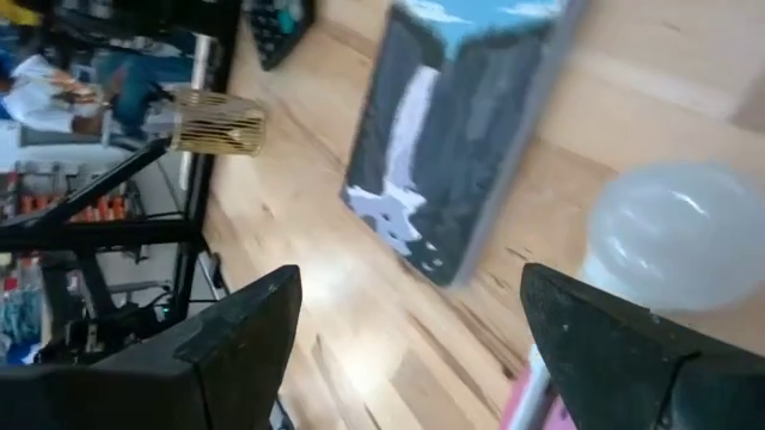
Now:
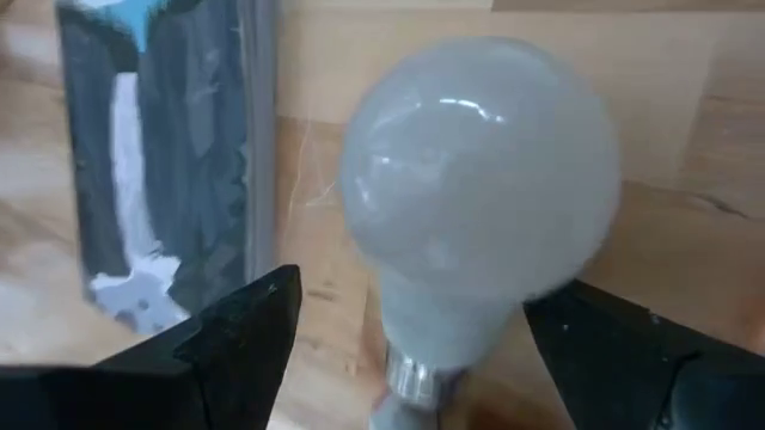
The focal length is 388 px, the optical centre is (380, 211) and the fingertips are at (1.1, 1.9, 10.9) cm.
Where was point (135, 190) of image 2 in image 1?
[406, 144]
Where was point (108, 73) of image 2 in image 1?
[414, 62]
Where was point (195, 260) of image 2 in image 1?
[437, 204]
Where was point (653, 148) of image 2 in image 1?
out of view
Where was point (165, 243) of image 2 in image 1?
[417, 185]
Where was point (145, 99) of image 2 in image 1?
[439, 90]
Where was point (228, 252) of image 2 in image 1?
[464, 208]
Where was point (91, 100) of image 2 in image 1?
[393, 75]
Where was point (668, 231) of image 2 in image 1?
out of view
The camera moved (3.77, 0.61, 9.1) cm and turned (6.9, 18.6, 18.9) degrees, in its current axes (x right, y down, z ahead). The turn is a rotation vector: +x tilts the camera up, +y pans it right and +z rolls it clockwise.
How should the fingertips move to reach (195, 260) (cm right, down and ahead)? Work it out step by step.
In image 1: (437, 204)
Lens distortion: small
With the camera's turn undone = (437, 204) rotated by (-6.9, -18.6, -18.9) degrees = (314, 253)
Disparity in x = 314 - 195 = 119 px
Pixels from centre = 314 - 380 = -66 px
Depth = (focal length × move right - pixels from centre × move ahead) / disparity = (388 × 3.77 - (-66) × 9.1) / 119 = (1462.76 - (-600.6)) / 119 = 2063.36 / 119 = 17.3 cm
Right of the camera = (x - centre x) × depth / focal length = (195 - 380) × 17.3 / 388 = -8.2 cm
Down from the camera = (y - centre y) × depth / focal length = (260 - 211) × 17.3 / 388 = 2.2 cm
From the fingertips = (right, down, depth) - fingertips = (-8.2, 2.2, 17.3) - (1.1, 1.9, 10.9) = (-9.3, 0.3, 6.4) cm
Between the fingers? no
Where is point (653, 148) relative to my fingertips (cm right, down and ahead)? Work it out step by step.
In image 1: out of view, so can't triangulate
Estimated depth ≈ 9.1 cm
Right of the camera = (x - centre x) × depth / focal length = (653 - 380) × 9.1 / 388 = 6.4 cm
Down from the camera = (y - centre y) × depth / focal length = (148 - 211) × 9.1 / 388 = -1.5 cm
From the fingertips = (right, down, depth) - fingertips = (6.4, -1.5, 9.1) - (1.1, 1.9, 10.9) = (5.3, -3.4, -1.8) cm
Between the fingers? no
